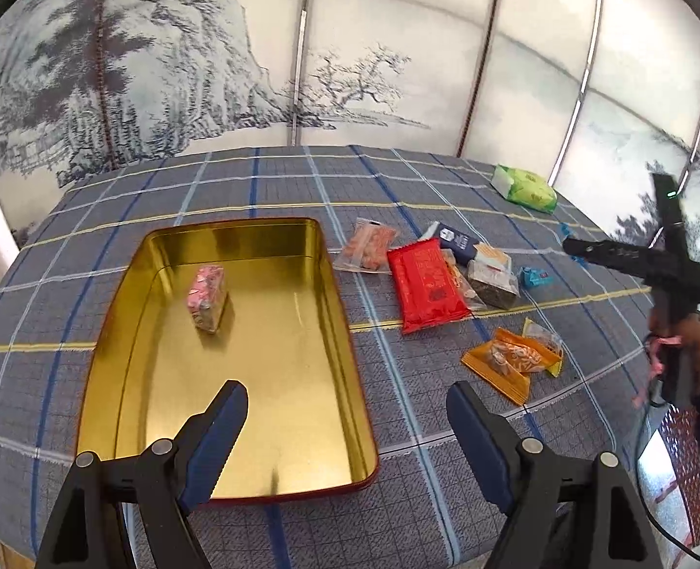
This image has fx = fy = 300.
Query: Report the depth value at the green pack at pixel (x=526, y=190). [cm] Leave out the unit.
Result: 52.6
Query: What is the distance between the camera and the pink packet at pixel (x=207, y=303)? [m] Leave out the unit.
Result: 0.215
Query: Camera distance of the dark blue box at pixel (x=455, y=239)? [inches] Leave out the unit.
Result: 14.2
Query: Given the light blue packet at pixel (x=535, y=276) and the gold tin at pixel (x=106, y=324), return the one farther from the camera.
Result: light blue packet
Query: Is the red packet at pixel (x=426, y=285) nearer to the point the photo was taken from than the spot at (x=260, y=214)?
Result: Yes.
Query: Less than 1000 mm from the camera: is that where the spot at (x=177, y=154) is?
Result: Yes.
